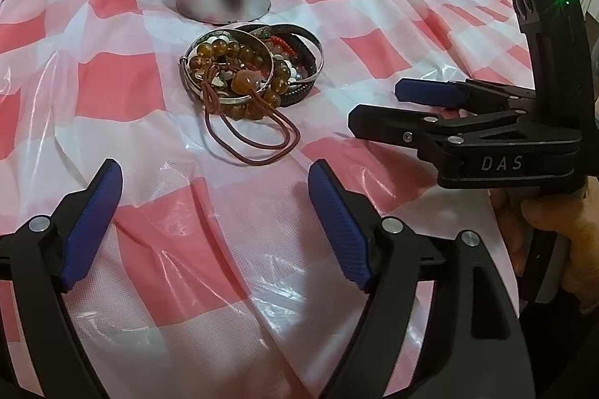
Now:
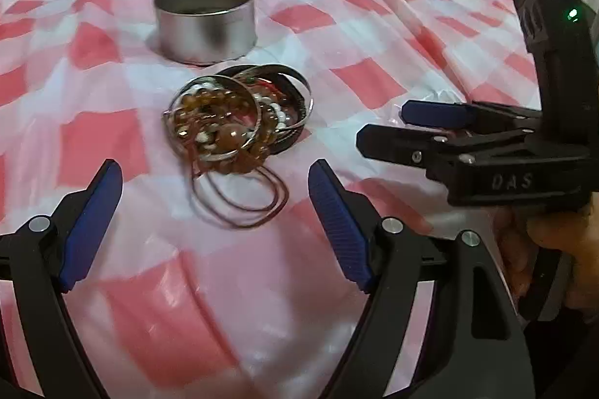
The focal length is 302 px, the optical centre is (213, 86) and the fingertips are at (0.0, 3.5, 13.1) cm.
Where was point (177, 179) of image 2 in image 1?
[191, 117]
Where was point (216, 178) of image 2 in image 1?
[229, 119]
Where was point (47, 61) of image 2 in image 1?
[67, 9]
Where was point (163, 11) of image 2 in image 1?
out of view
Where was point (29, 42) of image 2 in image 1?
out of view
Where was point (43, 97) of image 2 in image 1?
[62, 40]
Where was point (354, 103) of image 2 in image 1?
[361, 70]
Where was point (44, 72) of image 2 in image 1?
[64, 19]
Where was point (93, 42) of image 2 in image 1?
out of view
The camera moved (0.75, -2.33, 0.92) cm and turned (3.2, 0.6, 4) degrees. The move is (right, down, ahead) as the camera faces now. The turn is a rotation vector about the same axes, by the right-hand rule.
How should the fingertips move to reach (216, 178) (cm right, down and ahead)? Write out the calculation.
Same point in image 1: (229, 119)
Lens distortion: small
Corrected for the turn = (229, 119) rotated by (-3.2, -0.6, -4) degrees = (229, 135)
Disparity in y = 135 - 178 = -43 px
Pixels from centre = 135 - 86 = 49 px
Depth = (focal length × move down - pixels from centre × move ahead) / disparity = (302 × (-2.33) - 49 × 0.92) / (-43) = (-703.66 - 45.08) / (-43) = -748.74 / (-43) = 17.4 cm
Right of the camera ≈ 0.2 cm
Down from the camera ≈ 5.5 cm
Offset = (right, down, depth) - fingertips = (0.2, 5.5, 17.4) - (0.0, 3.5, 13.1) = (0.2, 2.0, 4.3) cm
Between the fingers? no
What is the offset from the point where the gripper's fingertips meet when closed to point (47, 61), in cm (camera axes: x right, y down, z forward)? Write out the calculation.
Same point in image 1: (67, 9)
Lens distortion: too large to triangulate
Estimated depth ≈ 23.1 cm
Right of the camera ≈ -14.3 cm
Down from the camera ≈ -2.2 cm
Offset = (right, down, depth) - fingertips = (-14.3, -2.2, 23.1) - (0.0, 3.5, 13.1) = (-14.3, -5.7, 10.0) cm
Between the fingers? no
